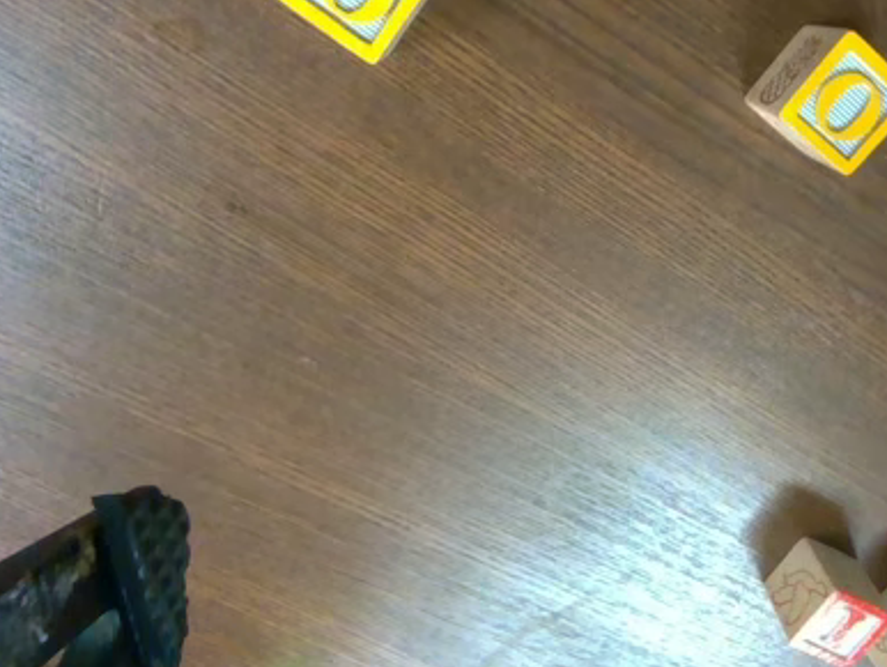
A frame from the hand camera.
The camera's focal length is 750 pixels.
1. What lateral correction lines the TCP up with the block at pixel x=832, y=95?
right by 3.1 in
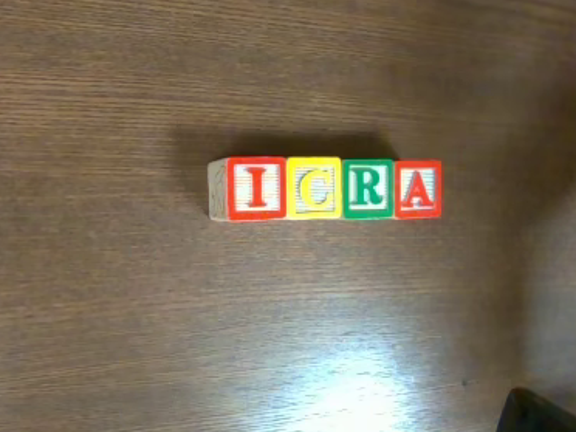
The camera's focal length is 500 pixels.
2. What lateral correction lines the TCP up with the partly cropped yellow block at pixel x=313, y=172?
right by 1.8 in
